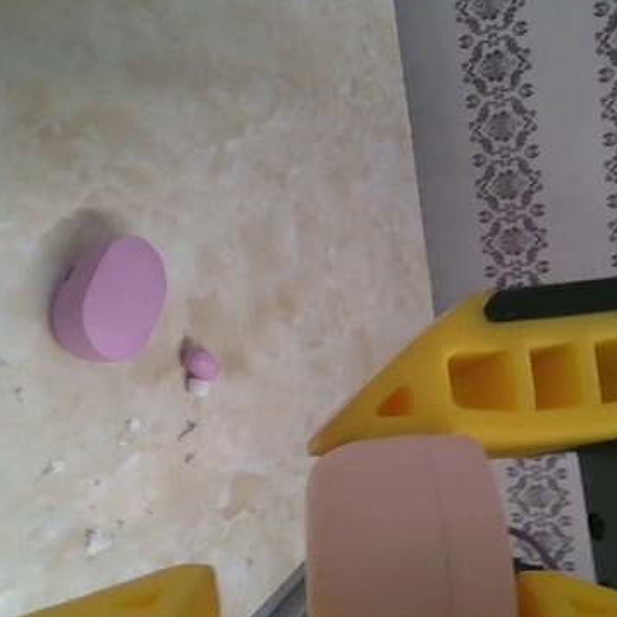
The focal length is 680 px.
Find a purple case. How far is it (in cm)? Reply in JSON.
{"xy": [110, 298], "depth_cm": 29.1}
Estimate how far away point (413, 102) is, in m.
0.727
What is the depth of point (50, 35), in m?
0.294
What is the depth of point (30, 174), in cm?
28.3
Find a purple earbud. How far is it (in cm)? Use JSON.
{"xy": [198, 363], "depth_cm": 36.1}
